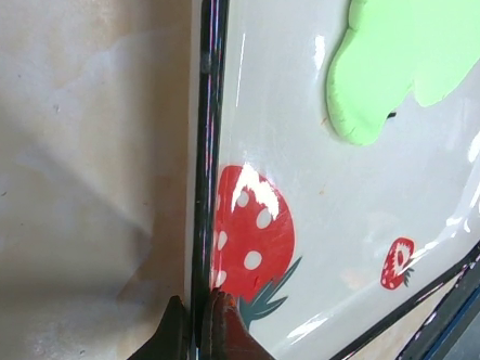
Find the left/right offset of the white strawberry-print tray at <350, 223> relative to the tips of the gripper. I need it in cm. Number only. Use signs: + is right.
6.4
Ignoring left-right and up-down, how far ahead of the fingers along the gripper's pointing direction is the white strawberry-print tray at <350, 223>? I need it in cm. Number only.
5.8
